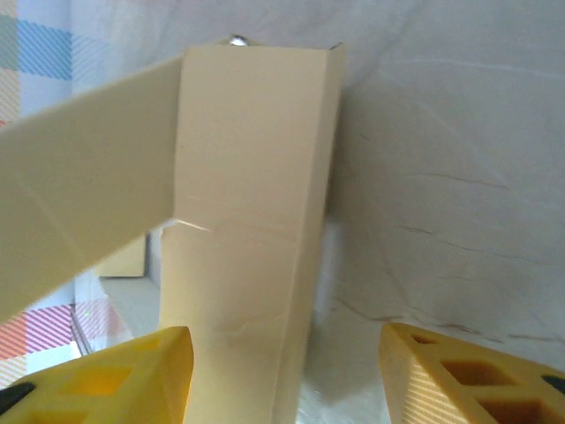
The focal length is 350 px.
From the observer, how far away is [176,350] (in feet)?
0.267

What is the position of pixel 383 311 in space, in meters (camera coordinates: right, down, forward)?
(0.035, 0.032, 0.114)

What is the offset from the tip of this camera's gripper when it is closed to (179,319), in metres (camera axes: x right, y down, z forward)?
(-0.032, -0.002, 0.015)

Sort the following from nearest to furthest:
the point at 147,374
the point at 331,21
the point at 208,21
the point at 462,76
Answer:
the point at 147,374 → the point at 462,76 → the point at 331,21 → the point at 208,21

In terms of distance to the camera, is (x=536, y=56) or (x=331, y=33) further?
(x=331, y=33)

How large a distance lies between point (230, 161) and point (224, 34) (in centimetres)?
12.3

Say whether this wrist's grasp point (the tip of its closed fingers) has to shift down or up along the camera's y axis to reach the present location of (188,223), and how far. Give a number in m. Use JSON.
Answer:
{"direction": "up", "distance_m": 0.032}

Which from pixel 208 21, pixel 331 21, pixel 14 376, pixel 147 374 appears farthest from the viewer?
pixel 14 376

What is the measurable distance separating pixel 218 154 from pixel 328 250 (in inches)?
2.27

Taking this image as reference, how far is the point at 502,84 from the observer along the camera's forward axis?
84 millimetres

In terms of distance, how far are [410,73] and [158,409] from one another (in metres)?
0.109

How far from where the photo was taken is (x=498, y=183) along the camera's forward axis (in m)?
0.086

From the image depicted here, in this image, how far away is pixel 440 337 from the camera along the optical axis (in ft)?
0.259

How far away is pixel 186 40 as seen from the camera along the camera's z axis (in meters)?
0.227

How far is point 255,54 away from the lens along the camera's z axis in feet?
0.315

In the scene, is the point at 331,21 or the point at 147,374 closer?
the point at 147,374

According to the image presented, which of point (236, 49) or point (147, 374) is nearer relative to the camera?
point (147, 374)

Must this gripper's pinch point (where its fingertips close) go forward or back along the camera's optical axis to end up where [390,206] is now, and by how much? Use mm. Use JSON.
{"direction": "forward", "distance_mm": 18}

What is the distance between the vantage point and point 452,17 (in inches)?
3.67

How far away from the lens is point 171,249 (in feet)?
0.353

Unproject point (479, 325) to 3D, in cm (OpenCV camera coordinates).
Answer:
(5.3, 3.0, 9.0)

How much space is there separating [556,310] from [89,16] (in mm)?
583

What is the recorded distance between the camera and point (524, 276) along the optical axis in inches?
3.23

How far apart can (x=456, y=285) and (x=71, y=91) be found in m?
0.752

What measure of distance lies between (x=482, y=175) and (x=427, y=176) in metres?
0.015

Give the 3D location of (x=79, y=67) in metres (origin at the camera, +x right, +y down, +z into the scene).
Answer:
(-0.312, -0.229, 0.540)

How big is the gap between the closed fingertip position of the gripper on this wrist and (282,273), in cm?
1.9
